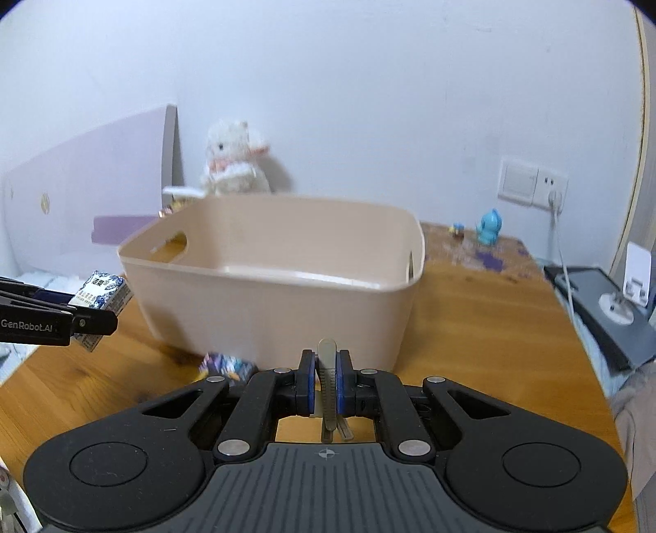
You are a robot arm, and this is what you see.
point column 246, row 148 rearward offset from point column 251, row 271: 124 mm.
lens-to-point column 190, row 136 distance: 661 mm.
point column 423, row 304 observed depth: 385 mm.
